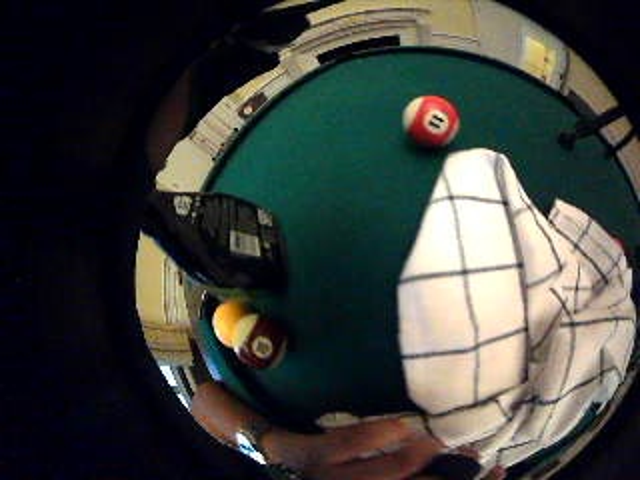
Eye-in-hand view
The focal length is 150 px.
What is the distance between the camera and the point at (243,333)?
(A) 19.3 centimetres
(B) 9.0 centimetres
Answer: B
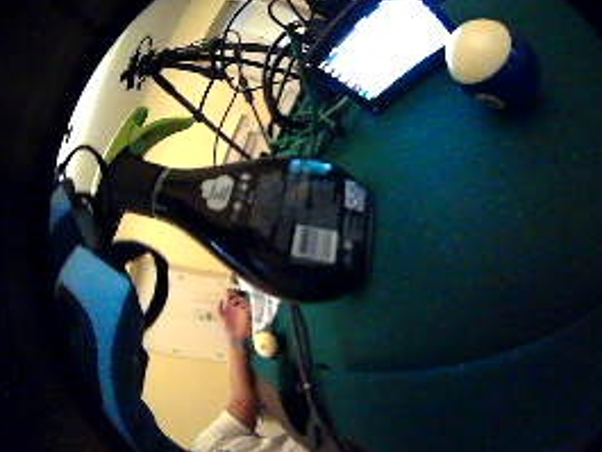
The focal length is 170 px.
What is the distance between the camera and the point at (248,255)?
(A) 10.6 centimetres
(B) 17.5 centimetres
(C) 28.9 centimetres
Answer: A
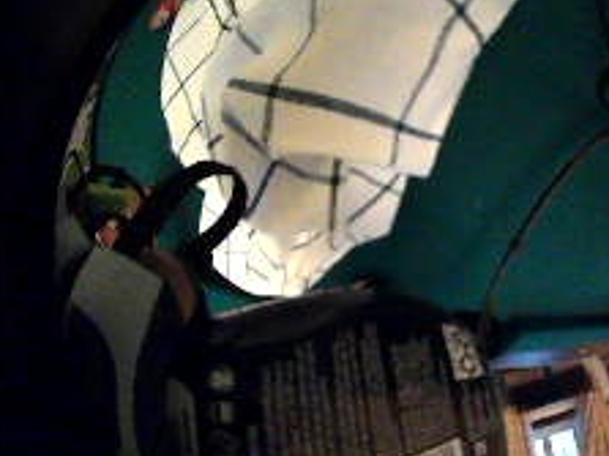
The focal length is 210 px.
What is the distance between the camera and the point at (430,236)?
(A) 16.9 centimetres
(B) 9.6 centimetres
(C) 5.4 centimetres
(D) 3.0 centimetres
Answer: A
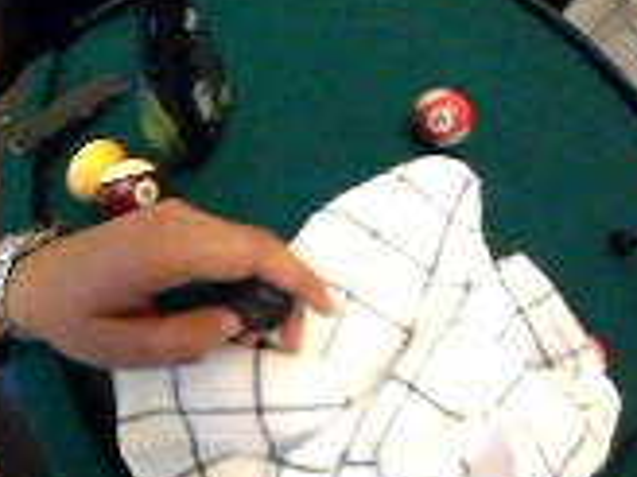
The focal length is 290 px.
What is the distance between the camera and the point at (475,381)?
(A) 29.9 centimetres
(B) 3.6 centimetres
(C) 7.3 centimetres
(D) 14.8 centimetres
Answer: D
